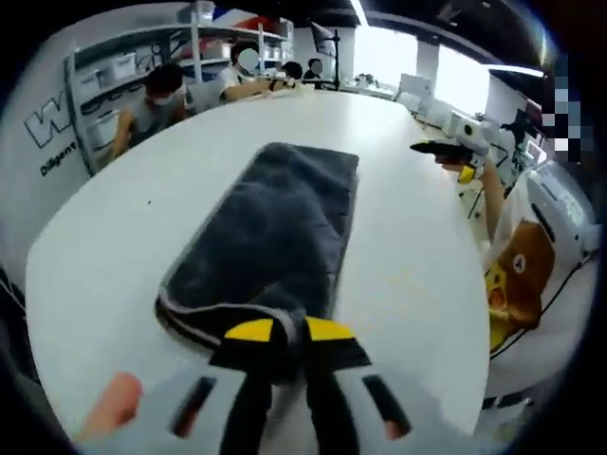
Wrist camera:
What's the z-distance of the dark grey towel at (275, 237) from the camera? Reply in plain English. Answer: 215mm, roughly.
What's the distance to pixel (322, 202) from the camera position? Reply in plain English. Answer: Close to 260mm.
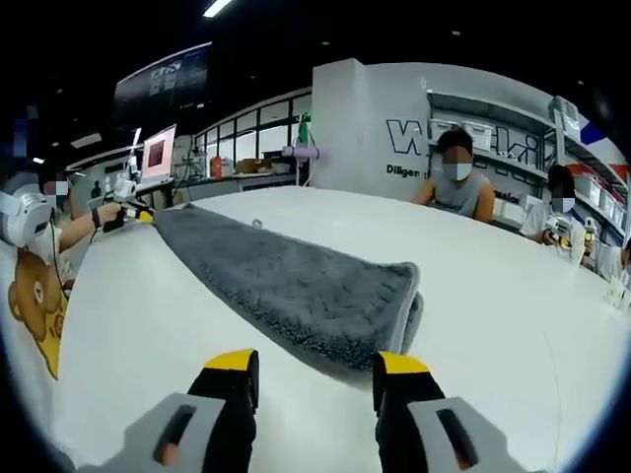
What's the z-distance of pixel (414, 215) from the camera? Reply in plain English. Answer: 630mm, roughly.
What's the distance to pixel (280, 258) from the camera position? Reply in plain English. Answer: Close to 286mm.
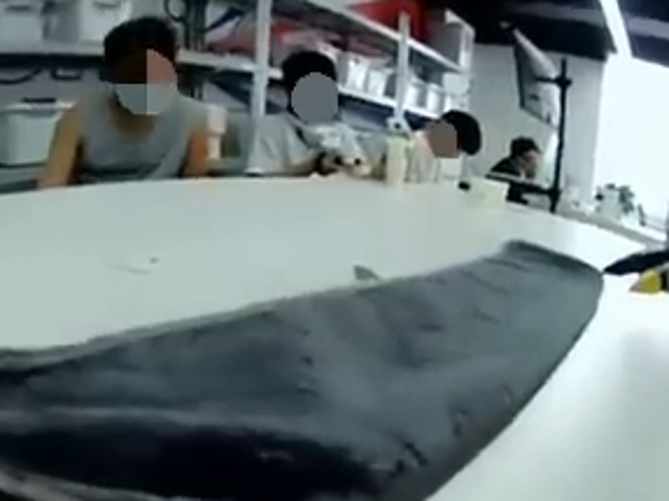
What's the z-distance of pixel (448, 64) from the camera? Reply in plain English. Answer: 4724mm, roughly.
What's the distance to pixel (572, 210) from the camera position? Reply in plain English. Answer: Close to 3542mm.
